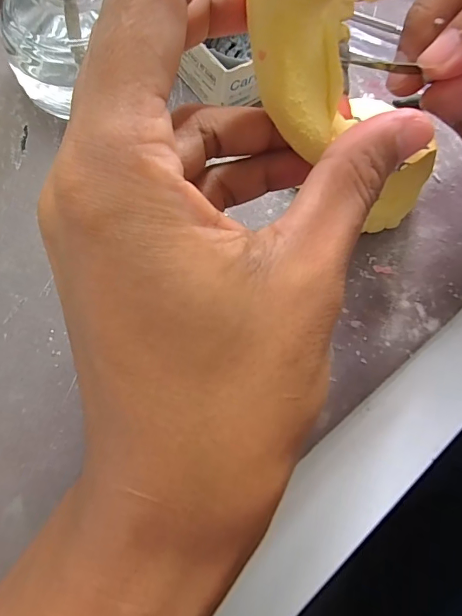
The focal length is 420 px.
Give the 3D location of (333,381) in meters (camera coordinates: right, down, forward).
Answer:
(0.041, 0.026, 0.182)

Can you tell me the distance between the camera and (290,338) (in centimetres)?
9.5

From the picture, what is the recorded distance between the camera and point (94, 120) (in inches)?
2.95

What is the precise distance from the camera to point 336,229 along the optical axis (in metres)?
0.102

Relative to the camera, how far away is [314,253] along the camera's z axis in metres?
0.099

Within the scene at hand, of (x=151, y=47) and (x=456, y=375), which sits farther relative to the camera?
(x=456, y=375)

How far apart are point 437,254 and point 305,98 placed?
0.407ft

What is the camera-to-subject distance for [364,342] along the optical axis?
18.8 centimetres

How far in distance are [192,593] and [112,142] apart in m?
0.093

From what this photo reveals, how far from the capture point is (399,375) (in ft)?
0.615

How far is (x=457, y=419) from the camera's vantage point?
18.7 centimetres

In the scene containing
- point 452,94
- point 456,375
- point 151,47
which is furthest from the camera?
point 456,375

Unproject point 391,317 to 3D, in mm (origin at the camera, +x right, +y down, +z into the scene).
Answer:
(69, 1, 193)

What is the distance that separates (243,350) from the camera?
0.297ft

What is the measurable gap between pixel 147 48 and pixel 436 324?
167mm

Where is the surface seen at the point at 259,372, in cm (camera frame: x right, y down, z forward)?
(0.6, 1.2, 9.2)

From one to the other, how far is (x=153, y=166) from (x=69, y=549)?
86mm

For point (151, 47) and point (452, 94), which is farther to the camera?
point (452, 94)

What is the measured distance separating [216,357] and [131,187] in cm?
3.8

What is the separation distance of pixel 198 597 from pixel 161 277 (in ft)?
0.221

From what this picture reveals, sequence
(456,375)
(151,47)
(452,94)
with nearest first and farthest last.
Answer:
(151,47), (452,94), (456,375)

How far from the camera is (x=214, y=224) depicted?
93 millimetres
